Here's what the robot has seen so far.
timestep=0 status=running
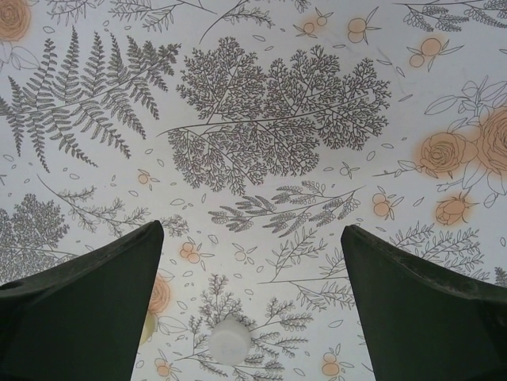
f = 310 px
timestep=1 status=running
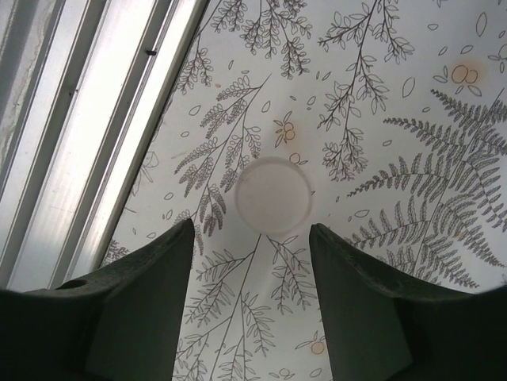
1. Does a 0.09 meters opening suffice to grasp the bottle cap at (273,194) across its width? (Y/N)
Y
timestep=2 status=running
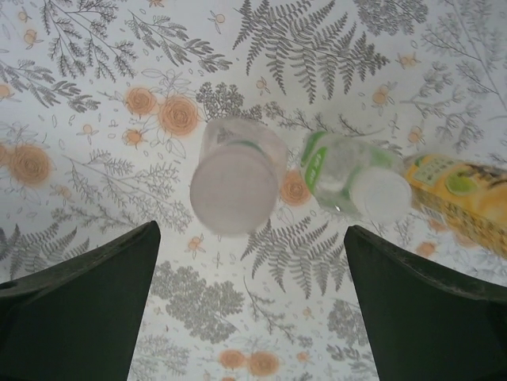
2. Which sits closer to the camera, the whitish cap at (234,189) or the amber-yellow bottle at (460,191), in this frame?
the whitish cap
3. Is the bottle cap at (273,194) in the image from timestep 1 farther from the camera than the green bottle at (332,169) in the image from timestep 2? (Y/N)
N
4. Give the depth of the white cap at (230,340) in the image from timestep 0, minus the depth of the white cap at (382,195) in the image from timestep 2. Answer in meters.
0.049 meters
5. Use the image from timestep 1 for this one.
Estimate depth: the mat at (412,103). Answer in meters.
around 0.161 meters
